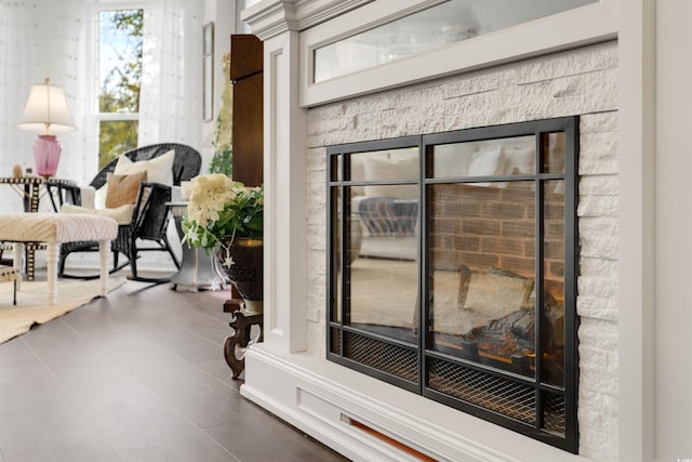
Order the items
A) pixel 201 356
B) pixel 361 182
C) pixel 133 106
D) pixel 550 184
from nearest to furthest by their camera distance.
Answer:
pixel 550 184 < pixel 361 182 < pixel 201 356 < pixel 133 106

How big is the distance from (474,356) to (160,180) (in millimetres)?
4126

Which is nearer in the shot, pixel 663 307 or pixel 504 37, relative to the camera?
pixel 663 307

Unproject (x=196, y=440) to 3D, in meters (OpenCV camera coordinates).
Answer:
(-0.36, 0.50, 1.55)

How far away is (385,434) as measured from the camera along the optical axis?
1389 millimetres

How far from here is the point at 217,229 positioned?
6.90ft

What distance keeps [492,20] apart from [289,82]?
72 cm

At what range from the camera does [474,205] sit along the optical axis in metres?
1.34

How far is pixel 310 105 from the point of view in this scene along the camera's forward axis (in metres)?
1.80

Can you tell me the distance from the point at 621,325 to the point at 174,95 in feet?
16.9

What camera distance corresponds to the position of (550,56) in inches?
46.1

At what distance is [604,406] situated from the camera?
1081 mm

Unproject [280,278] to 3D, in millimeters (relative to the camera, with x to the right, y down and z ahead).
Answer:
(-190, 138, 1876)

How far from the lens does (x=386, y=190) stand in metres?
1.58

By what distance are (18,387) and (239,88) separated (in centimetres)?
138

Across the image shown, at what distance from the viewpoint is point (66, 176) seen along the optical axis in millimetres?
5672

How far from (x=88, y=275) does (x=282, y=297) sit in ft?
12.5

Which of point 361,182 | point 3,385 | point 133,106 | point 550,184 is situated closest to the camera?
point 550,184

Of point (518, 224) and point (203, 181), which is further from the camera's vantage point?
point (203, 181)

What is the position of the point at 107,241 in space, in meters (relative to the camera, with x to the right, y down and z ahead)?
(-1.49, 0.07, 4.03)

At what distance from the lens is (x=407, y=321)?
5.05ft

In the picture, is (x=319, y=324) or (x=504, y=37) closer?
(x=504, y=37)

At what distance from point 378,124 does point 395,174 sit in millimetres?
138
